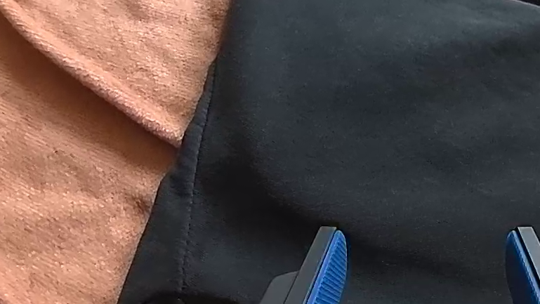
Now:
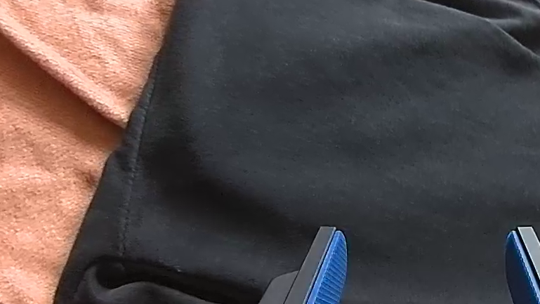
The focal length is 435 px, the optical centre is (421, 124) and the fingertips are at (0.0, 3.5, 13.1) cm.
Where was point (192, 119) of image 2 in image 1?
[257, 136]
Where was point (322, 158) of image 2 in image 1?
[408, 174]
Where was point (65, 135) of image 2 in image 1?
[112, 157]
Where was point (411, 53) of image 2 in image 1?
[492, 53]
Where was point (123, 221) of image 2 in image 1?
[182, 253]
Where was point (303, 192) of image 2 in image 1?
[391, 214]
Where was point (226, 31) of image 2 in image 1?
[290, 36]
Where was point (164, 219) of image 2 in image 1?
[232, 250]
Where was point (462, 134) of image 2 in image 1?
out of view
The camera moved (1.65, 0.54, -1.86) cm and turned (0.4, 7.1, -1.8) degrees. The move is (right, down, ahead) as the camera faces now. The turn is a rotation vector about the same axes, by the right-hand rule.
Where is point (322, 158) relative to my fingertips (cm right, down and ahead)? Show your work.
Match in image 1: (408, 174)
Lens distortion: small
With the camera's turn undone = (408, 174) rotated by (-0.4, -7.1, 1.8) degrees = (352, 176)
Shift in x = 352 − 322 = 30 px
Pixels from centre = 352 − 421 = -69 px
Depth = (focal length × move right − pixels from centre × move ahead) / shift = (435 × 1.65 − (-69) × (-1.86)) / 30 = (717.75 − 128.34) / 30 = 589.41 / 30 = 19.6 cm
Right of the camera = (x − centre x) × depth / focal length = (322 − 421) × 19.6 / 435 = -4.5 cm
Down from the camera = (y − centre y) × depth / focal length = (158 − 124) × 19.6 / 435 = 1.5 cm
Offset = (right, down, depth) − fingertips = (-4.5, 1.5, 19.6) − (0.0, 3.5, 13.1) = (-4.5, -2.0, 6.5) cm
If I closed now, would that point be between the fingertips? no
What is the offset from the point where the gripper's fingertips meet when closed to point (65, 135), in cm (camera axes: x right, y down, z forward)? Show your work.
Match in image 1: (112, 157)
Lens distortion: too large to triangulate
Estimated depth ≈ 14.8 cm
Right of the camera ≈ -16.1 cm
Down from the camera ≈ 0.5 cm
Offset = (right, down, depth) − fingertips = (-16.1, 0.5, 14.8) − (0.0, 3.5, 13.1) = (-16.1, -3.0, 1.7) cm
If I closed now, would that point be between the fingertips? no
